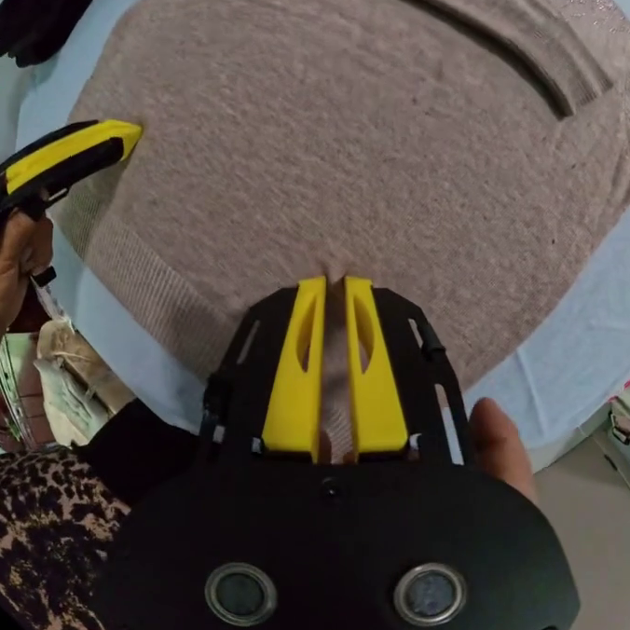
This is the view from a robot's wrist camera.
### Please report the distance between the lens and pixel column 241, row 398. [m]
roughly 0.073 m

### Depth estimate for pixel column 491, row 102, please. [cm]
roughly 9.9 cm

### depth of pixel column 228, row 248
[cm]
roughly 16.8 cm

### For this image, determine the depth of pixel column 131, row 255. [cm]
roughly 19.0 cm

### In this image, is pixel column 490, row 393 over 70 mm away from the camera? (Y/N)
Y

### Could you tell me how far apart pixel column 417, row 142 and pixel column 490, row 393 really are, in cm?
roughly 18.8 cm

